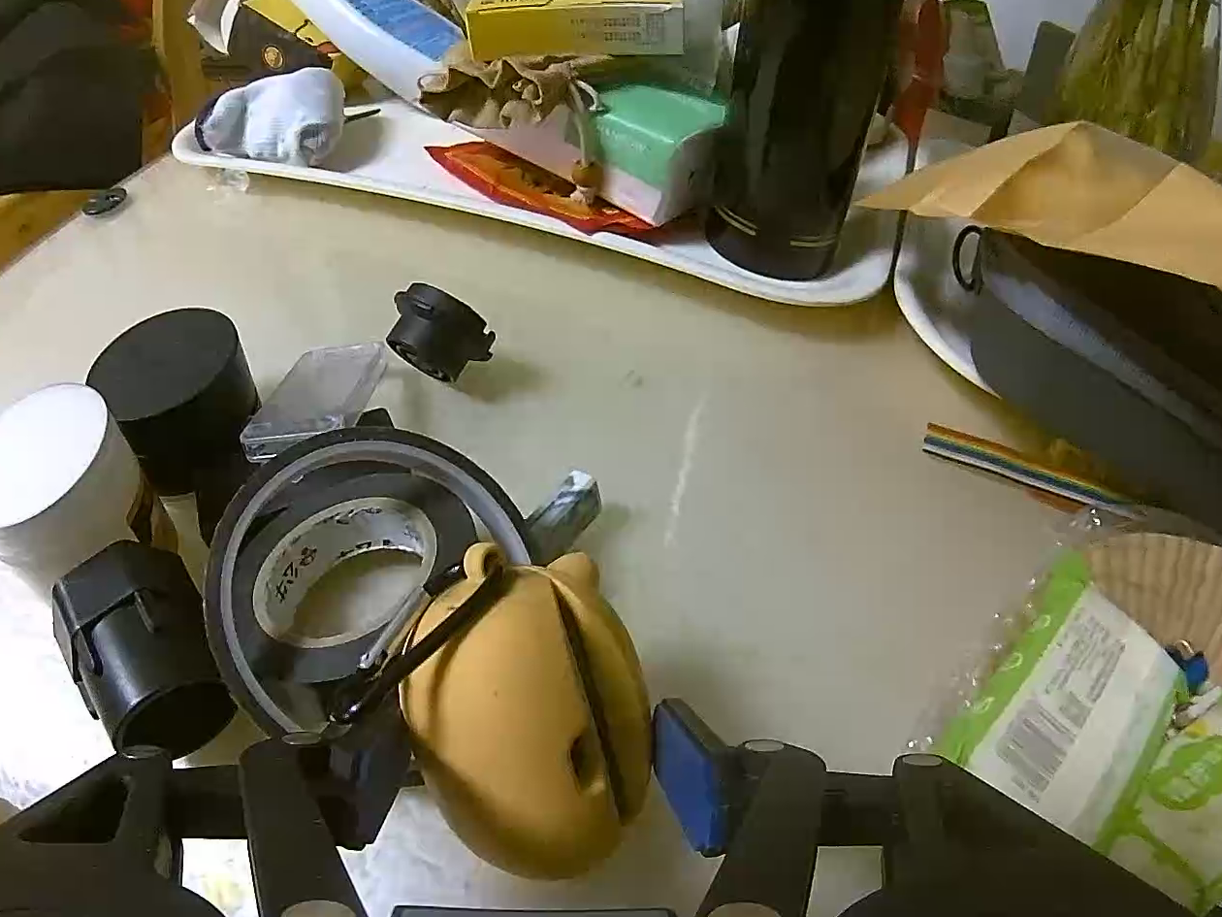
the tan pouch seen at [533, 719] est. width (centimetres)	4.5
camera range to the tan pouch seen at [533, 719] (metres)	0.129
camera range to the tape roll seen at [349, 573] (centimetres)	21.5
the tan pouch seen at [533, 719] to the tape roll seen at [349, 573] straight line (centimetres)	10.5
